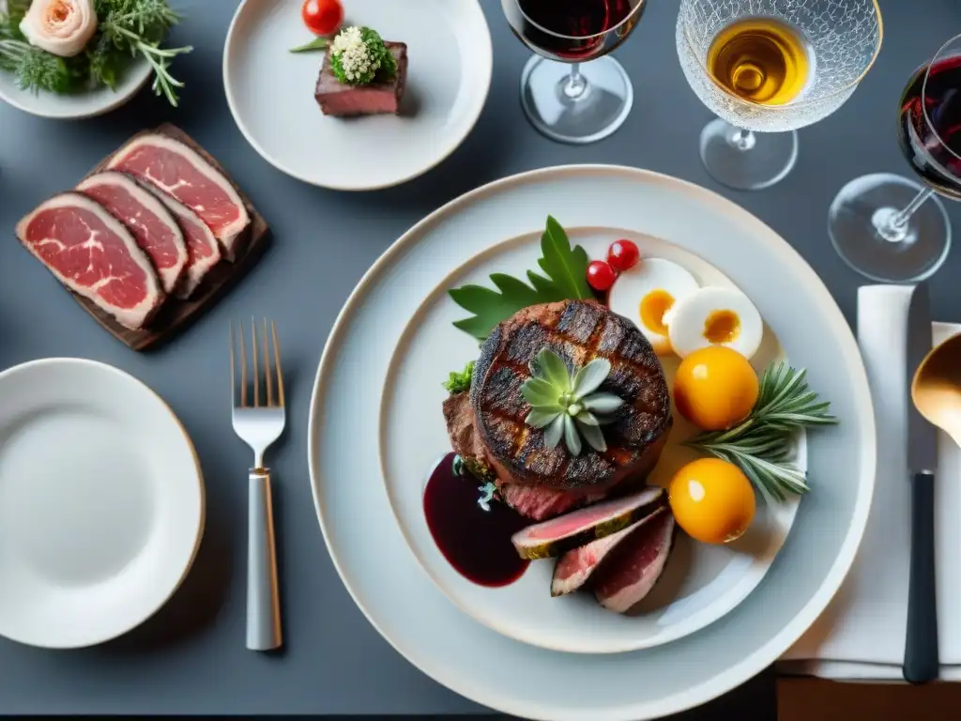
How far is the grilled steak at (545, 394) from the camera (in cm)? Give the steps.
Opposite edges: (469, 394), (670, 395)
True span ≈ 11.0 cm
Apparent span = √((670 - 469)² + (395 - 394)²) = 201 px
Focal length ≈ 1330 px
Distance = focal length · true span / apparent span = 1330 · 11.0 / 201 = 72.8 cm
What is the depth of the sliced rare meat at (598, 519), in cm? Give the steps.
Opposite edges: (516, 550), (667, 499)
True span ≈ 8.8 cm
Apparent span = √((667 - 516)² + (550 - 499)²) = 159 px
Distance = focal length · true span / apparent span = 1330 · 8.8 / 159 = 73.6 cm
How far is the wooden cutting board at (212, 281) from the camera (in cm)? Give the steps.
Opposite edges: (83, 309), (224, 168)
True span ≈ 12.1 cm
Apparent span = √((224 - 83)² + (309 - 168)²) = 199 px
Distance = focal length · true span / apparent span = 1330 · 12.1 / 199 = 80.9 cm
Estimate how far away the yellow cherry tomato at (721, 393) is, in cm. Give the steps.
Opposite edges: (673, 388), (759, 388)
True span ≈ 4.8 cm
Apparent span = 759 - 673 = 86 px
Distance = focal length · true span / apparent span = 1330 · 4.8 / 86 = 74.2 cm
